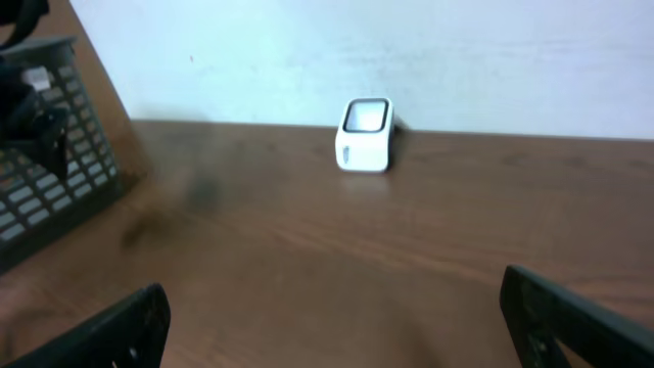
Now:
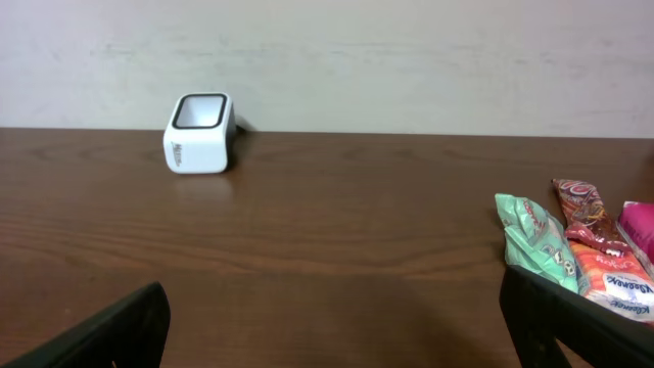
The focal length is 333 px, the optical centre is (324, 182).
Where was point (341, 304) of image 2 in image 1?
[499, 312]
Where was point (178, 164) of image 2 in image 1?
[346, 162]
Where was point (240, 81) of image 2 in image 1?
[399, 83]
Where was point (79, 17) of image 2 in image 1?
[271, 37]
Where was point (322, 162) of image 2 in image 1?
[478, 165]
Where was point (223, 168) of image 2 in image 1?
[384, 168]
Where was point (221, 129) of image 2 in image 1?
[384, 133]
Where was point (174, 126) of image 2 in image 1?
[344, 129]
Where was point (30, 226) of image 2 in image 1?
[245, 206]
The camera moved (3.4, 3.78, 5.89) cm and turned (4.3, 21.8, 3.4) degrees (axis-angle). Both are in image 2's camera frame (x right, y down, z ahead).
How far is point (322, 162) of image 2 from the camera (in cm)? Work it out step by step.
Match in image 1: (478, 165)
Lens distortion: small
Without the rotation = (478, 165) rotated by (-4.3, -21.8, -3.4) degrees = (341, 186)
Shift in y = 186 - 162 = 24 px
Pixels from centre = 186 - 182 = 4 px
Depth = (focal length · move down - pixels from centre · move ahead) / shift = (333 · 3.78 - 4 · 5.89) / 24 = (1258.74 - 23.56) / 24 = 1235.18 / 24 = 51.5 cm
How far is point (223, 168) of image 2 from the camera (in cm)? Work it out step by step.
Match in image 1: (384, 168)
Lens distortion: small
Without the rotation = (384, 168) rotated by (-4.3, -21.8, -3.4) degrees = (256, 194)
Shift in x = 256 - 223 = 33 px
Pixels from centre = 256 - 324 = -68 px
Depth = (focal length · move right - pixels from centre · move ahead) / shift = (333 · 3.4 - (-68) · 5.89) / 33 = (1132.2 - (-400.52)) / 33 = 1532.72 / 33 = 46.4 cm
